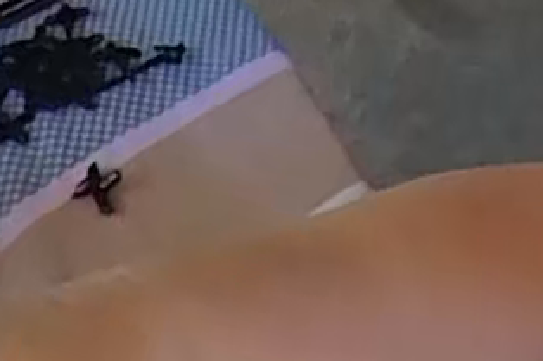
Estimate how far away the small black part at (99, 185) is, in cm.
41.0
